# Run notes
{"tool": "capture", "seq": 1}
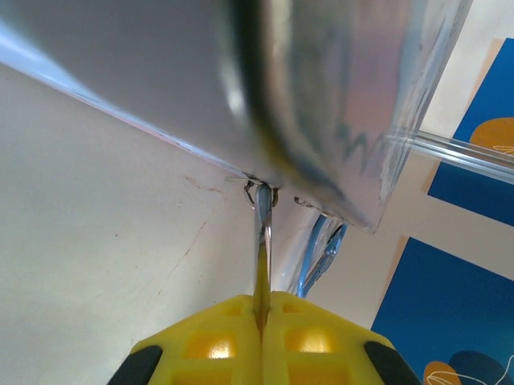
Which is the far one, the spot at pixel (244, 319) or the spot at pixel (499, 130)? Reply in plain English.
The spot at pixel (499, 130) is the more distant one.
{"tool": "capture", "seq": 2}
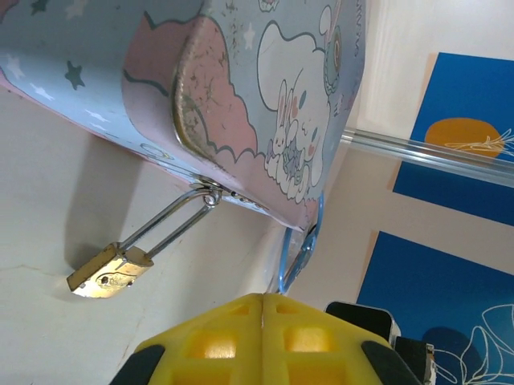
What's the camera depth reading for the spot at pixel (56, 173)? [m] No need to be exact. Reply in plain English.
The depth is 0.12 meters.
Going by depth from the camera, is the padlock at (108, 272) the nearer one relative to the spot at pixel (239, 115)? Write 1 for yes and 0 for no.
0
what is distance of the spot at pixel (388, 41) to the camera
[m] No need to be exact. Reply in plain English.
Roughly 0.61 meters.
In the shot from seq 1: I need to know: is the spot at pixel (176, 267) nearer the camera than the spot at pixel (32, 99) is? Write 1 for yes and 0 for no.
0
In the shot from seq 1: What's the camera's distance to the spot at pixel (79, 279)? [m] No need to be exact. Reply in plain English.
Close to 0.11 meters.
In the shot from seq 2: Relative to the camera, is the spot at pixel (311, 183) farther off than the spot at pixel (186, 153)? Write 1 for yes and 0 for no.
1
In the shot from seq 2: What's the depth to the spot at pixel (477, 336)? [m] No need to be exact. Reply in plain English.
Around 0.60 meters.
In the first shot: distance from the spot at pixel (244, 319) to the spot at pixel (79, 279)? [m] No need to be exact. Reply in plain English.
Approximately 0.07 meters.
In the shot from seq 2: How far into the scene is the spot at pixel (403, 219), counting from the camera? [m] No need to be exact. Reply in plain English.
It's roughly 0.74 meters from the lens.
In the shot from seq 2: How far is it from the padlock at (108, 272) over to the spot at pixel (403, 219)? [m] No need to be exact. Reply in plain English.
Looks like 0.73 meters.
